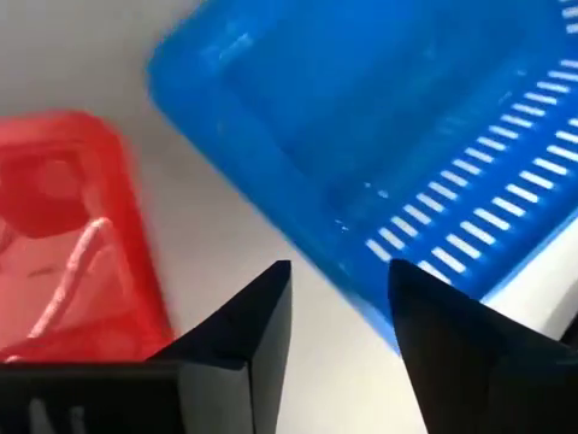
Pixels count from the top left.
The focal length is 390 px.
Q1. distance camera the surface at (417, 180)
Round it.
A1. About 17 centimetres.

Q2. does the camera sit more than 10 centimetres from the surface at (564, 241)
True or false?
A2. True.

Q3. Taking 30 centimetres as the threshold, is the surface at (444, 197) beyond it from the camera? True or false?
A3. False.

